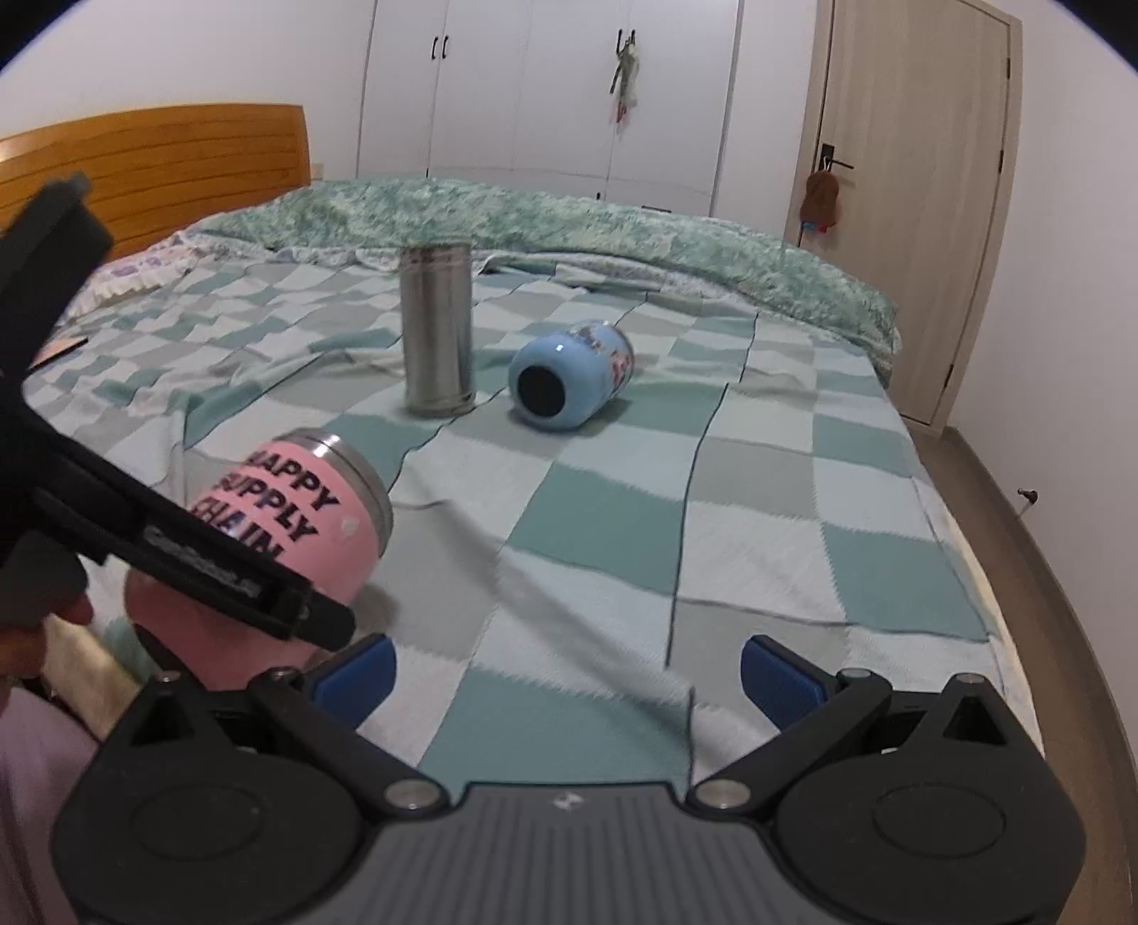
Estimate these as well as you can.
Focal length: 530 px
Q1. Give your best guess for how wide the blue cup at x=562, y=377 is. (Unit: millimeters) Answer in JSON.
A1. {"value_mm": 75}

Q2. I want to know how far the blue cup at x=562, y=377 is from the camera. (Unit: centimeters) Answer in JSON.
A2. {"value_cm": 39.4}

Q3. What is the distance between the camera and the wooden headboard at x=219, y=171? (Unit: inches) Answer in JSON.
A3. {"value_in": 48.9}

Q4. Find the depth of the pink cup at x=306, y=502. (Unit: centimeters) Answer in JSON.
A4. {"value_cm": 17.8}

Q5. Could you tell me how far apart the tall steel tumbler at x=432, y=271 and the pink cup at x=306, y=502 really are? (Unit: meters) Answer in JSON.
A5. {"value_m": 0.264}

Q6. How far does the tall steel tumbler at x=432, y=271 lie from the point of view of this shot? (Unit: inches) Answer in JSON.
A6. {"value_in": 14.5}

